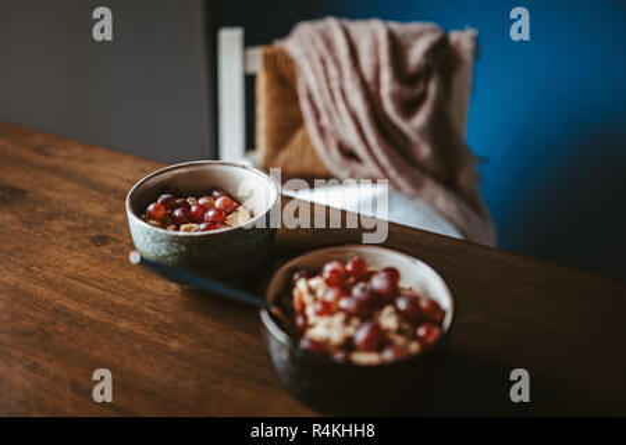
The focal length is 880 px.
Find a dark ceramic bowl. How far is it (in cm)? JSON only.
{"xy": [354, 377], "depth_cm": 68.3}
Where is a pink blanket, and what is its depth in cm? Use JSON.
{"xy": [391, 110], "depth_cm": 135.2}
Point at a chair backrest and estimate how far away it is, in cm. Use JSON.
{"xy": [251, 66], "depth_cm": 135.5}
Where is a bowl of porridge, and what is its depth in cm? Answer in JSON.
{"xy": [358, 330], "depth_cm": 70.0}
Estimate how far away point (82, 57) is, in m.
1.612
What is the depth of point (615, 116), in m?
1.561
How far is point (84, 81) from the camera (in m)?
1.637
